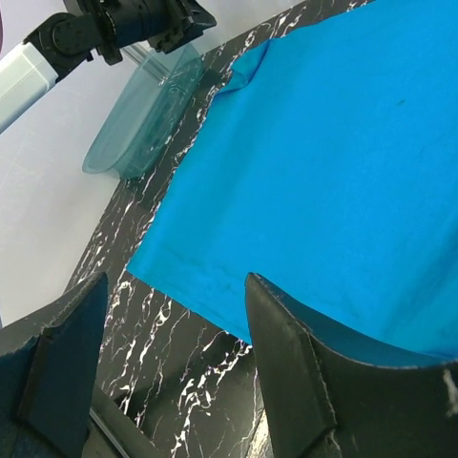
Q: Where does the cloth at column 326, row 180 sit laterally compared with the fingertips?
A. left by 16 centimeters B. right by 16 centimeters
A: B.
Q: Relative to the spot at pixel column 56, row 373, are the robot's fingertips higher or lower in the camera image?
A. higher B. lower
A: A.
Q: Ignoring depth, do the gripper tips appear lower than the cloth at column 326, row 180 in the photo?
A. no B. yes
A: B.
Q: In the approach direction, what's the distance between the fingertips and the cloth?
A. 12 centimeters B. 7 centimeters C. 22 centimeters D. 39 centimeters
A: C.
